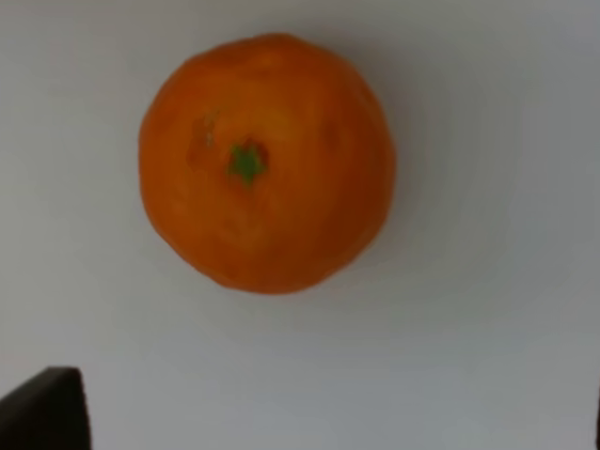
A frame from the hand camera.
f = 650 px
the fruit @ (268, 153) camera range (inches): 6.8
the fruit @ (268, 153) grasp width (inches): 2.9
